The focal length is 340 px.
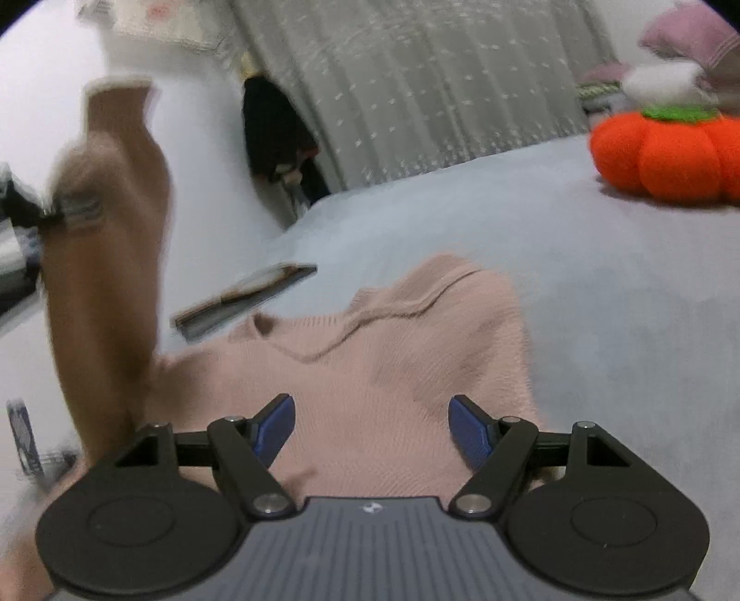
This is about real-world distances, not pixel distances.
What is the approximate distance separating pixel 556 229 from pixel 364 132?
2.078 meters

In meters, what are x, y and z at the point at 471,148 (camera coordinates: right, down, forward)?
(0.653, -1.115, 1.970)

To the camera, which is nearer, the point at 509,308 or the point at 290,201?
the point at 509,308

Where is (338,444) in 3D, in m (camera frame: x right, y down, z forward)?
(-0.017, 0.066, 0.176)

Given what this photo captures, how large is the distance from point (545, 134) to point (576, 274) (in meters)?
2.199

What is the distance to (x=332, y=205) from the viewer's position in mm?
1266

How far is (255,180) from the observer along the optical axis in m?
2.134

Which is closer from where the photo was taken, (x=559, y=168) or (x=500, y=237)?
(x=500, y=237)

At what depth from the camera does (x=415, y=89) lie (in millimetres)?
1853

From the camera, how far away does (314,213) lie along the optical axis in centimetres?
123.3

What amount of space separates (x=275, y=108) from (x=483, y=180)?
5.620 feet

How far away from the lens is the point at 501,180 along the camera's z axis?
0.659m

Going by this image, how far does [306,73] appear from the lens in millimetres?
1868

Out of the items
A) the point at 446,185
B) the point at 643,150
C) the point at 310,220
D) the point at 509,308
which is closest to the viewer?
the point at 509,308

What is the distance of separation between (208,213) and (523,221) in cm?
170.9

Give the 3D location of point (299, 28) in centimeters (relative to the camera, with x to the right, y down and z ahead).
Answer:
(-48.8, -200.0, 168.7)

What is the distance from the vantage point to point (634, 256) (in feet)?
0.744

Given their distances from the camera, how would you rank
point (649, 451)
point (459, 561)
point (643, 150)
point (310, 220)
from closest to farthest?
1. point (459, 561)
2. point (649, 451)
3. point (643, 150)
4. point (310, 220)

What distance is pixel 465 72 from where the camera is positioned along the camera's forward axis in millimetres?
1715

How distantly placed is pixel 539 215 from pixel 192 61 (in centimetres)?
241.4

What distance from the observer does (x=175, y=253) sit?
1.402 meters

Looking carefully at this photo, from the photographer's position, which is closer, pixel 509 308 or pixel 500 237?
pixel 509 308

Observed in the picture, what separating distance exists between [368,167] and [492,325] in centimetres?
224.7
